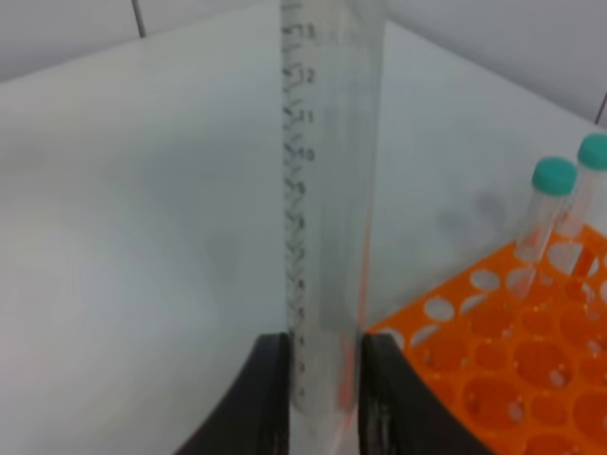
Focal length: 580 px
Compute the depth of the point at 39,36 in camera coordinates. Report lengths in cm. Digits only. 60.1
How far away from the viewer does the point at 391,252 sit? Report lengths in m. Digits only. 0.425
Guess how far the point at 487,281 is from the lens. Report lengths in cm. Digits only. 34.5
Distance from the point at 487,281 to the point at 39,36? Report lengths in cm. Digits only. 51.4
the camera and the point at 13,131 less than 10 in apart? no
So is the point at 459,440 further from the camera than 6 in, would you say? no
